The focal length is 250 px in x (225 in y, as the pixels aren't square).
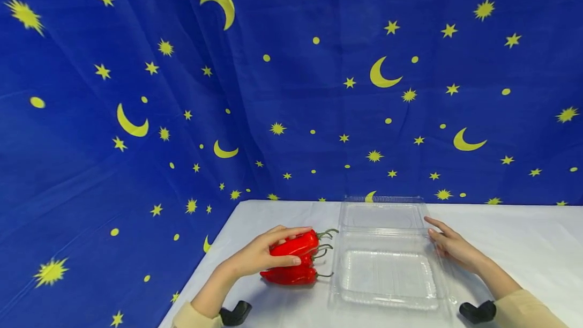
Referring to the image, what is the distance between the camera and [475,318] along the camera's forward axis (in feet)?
1.29

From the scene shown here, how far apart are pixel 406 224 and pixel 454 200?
16.9 cm

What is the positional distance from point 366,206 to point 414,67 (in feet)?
1.37

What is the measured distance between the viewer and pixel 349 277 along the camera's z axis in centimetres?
53.9

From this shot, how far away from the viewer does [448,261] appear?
1.745 ft

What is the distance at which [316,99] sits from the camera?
1.965 feet

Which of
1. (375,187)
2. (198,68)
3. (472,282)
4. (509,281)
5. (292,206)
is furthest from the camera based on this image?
(292,206)

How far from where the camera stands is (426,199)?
68.7 centimetres

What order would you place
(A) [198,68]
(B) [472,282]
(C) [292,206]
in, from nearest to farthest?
(B) [472,282]
(A) [198,68]
(C) [292,206]

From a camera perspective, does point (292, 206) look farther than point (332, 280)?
Yes

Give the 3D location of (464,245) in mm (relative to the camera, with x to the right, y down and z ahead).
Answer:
(338, 176, 463)

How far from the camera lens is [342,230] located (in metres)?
0.66

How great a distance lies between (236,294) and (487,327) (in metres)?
0.49

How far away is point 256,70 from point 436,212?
1.951 feet

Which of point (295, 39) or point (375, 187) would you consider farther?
point (375, 187)

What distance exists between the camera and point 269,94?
60.8 cm

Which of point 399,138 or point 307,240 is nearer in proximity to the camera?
point 307,240

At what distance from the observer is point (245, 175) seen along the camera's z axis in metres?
0.81

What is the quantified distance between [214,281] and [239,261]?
1.87 inches

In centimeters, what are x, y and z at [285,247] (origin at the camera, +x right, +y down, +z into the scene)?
(-0.9, 16.1, 43.3)

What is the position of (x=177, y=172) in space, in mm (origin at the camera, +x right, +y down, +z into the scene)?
(-248, 21, 578)

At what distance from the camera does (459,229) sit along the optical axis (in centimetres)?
60.3

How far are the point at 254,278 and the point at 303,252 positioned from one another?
0.723 ft
